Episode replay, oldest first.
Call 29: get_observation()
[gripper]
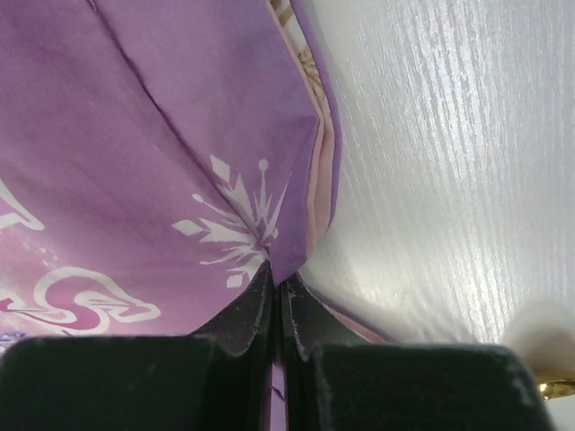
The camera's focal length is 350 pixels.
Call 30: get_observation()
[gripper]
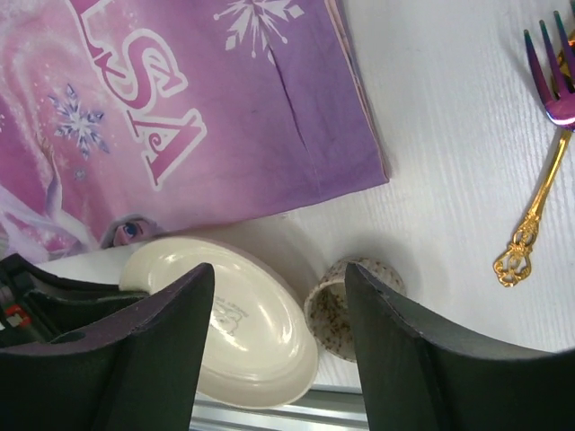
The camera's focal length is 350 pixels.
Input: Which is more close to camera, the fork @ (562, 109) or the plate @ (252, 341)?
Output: the fork
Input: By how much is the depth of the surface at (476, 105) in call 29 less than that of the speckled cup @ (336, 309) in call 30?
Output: 0.175m
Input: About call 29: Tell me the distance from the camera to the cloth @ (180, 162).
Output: 0.127m
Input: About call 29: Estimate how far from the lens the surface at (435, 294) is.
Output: 0.154m
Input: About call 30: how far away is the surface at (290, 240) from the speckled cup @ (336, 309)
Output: 0.067m
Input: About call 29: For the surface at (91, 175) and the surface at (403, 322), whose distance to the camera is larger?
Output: the surface at (403, 322)
